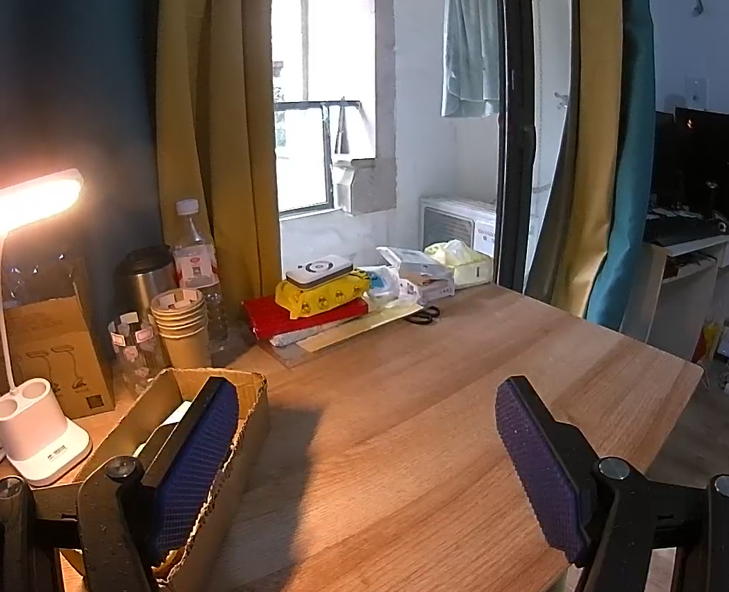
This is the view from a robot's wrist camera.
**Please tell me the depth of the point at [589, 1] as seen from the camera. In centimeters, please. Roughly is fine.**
I'd say 87 centimeters.

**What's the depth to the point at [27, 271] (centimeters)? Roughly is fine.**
The point at [27, 271] sits about 43 centimeters away.

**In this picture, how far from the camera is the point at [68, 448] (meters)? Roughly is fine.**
About 0.38 meters.

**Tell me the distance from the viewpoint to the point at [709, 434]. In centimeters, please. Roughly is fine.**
It's 120 centimeters away.

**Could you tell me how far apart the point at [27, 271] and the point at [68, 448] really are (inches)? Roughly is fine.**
That's roughly 9 inches.

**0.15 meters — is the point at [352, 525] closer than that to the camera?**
no

